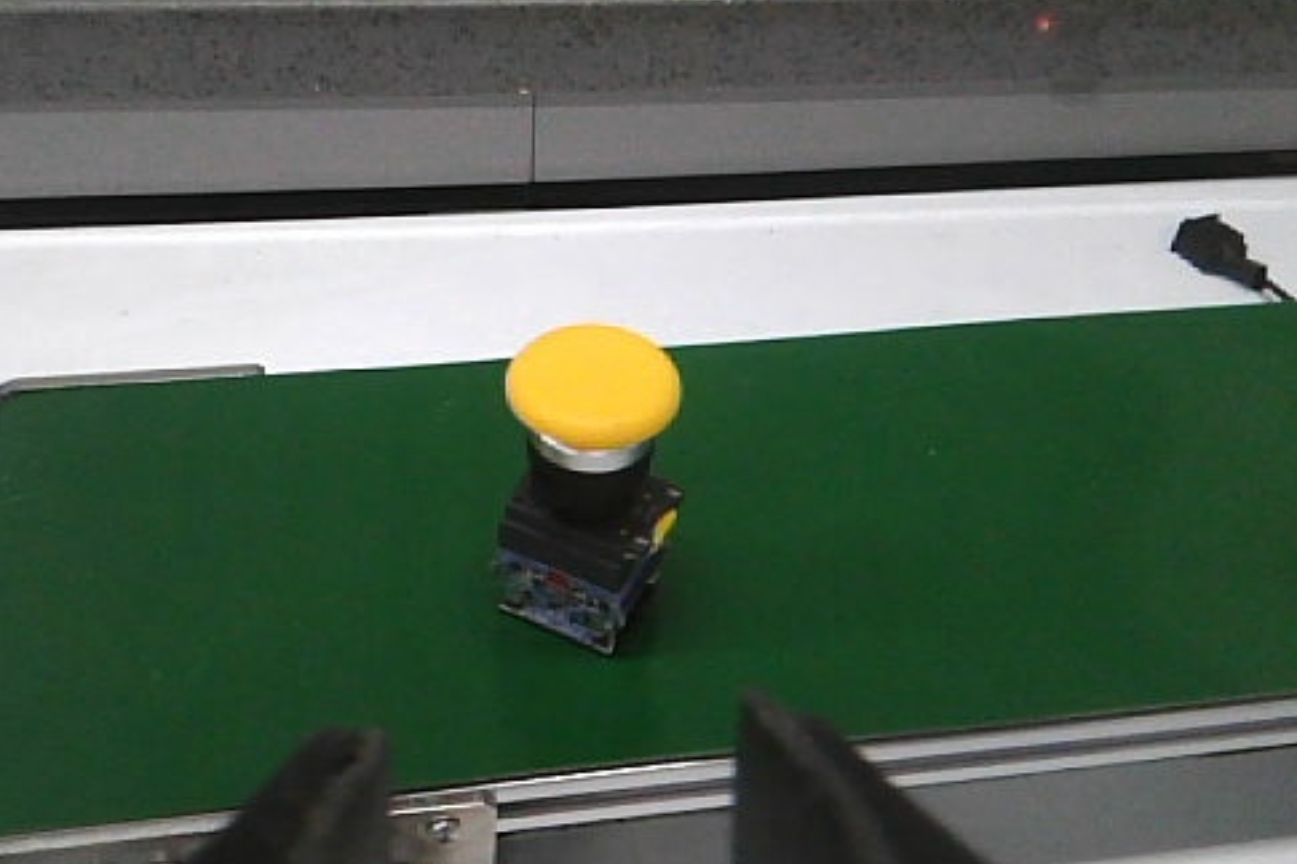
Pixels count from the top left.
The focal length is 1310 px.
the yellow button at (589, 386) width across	1.5 inches
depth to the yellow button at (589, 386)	11.0 inches
